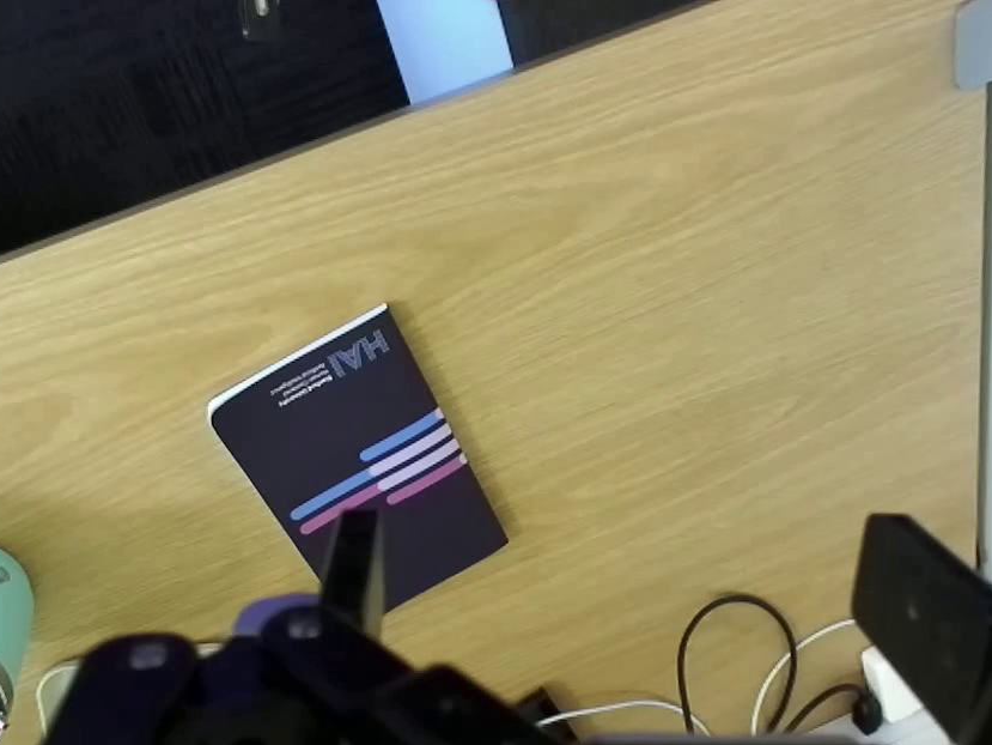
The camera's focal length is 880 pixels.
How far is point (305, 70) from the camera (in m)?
1.226
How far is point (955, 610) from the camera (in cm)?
13.0
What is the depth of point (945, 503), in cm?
78.8
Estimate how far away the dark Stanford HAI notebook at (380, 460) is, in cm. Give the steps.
Actual size ≈ 13.3 cm
Endpoints: (276, 518), (448, 423)
Size in the image = √((448 − 276)² + (518 − 423)²) = 196 px
Depth = focal length × actual size / size in the image = 880 × 13.3 / 196 = 59.7 cm
